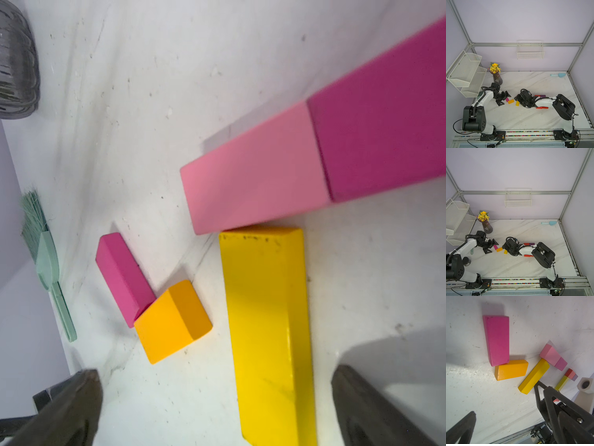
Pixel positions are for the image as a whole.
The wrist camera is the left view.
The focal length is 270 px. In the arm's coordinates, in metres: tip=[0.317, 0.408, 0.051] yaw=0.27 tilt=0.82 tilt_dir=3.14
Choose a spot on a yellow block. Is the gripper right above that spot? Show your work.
Yellow block: at (267, 335)
Where the gripper would land: (249, 356)
Gap right in the picture ≈ 0.008 m
Gap up in the picture ≈ 0.013 m
Picture right, in the arm's axes = (cos(yaw), sin(yaw)) = (cos(0.27), sin(0.27)) = (0.964, 0.267)
Picture up, in the arm's axes = (-sin(yaw), cos(yaw)) = (-0.267, 0.964)
Move = gap right × picture right + gap up × picture up = 0.008 × (0.964, 0.267) + 0.013 × (-0.267, 0.964) = (0.004, 0.015) m
Goal = tip + move = (0.317, 0.408) + (0.004, 0.015) = (0.321, 0.423) m
Length of the move = √(0.004² + 0.015²) = 0.016 m
Lined up (within 0.02 m)? 0.016 < 0.02, so yes
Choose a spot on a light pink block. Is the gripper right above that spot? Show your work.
Light pink block: at (255, 176)
Where the gripper would land: (249, 356)
Gap right in the picture ≈ 0.001 m
Gap up in the picture ≈ 0.067 m
Picture right, in the arm's axes = (cos(yaw), sin(yaw)) = (cos(0.27), sin(0.27)) = (0.964, 0.267)
Picture up, in the arm's axes = (-sin(yaw), cos(yaw)) = (-0.267, 0.964)
Move = gap right × picture right + gap up × picture up = 0.001 × (0.964, 0.267) + 0.067 × (-0.267, 0.964) = (-0.017, 0.065) m
Goal = tip + move = (0.317, 0.408) + (-0.017, 0.065) = (0.300, 0.473) m
Length of the move = √((-0.017)² + 0.065²) = 0.067 m
Lined up (within 0.02 m)? 0.067 ≥ 0.02, so no
